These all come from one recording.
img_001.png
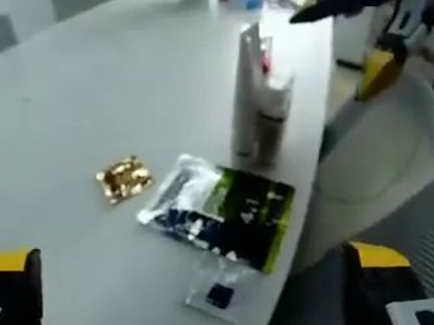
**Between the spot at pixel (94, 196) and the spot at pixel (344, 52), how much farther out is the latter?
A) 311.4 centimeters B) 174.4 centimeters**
B)

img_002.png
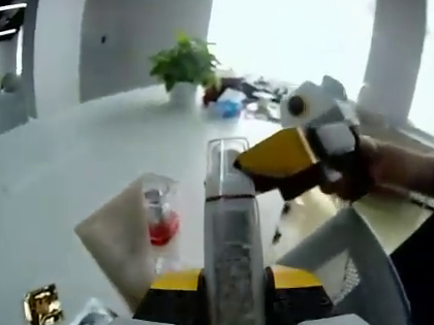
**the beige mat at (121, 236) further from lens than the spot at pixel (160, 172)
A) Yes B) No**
B)

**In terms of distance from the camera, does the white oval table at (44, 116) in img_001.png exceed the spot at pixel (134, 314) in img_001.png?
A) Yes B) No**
A)

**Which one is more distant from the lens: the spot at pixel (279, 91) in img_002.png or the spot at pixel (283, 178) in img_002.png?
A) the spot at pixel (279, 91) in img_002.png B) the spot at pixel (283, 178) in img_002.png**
A)

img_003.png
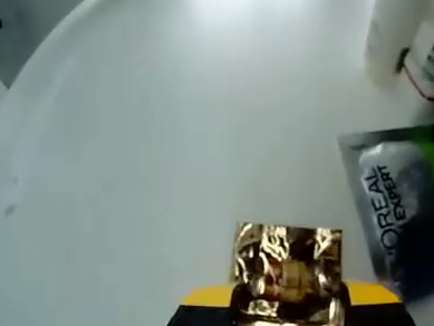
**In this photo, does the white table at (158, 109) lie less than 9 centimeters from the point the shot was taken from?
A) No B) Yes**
A)

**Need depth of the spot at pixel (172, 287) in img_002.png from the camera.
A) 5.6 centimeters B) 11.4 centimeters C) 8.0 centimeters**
C)

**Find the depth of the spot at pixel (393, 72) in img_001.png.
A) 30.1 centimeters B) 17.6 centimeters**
B)

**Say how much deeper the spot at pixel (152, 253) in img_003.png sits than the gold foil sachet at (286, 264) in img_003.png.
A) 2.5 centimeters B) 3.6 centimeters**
B)

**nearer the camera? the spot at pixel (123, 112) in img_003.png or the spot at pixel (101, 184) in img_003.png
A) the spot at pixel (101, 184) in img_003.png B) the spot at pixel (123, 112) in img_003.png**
A)

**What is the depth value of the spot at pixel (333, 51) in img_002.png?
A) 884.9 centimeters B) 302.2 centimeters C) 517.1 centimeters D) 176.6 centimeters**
D)

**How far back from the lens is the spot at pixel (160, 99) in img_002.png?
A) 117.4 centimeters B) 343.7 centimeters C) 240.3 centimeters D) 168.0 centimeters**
A)

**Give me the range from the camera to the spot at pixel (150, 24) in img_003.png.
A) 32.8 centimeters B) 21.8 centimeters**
A)

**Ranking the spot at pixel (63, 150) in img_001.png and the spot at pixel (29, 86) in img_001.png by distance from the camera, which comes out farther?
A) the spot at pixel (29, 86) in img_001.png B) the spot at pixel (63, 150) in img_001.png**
A)

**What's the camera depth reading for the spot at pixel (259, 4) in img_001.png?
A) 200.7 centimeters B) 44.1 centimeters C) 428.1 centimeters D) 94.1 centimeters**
D)

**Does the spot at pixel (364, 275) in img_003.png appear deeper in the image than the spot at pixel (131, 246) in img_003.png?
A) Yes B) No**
B)

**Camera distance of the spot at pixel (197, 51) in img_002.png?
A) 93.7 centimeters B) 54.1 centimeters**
A)

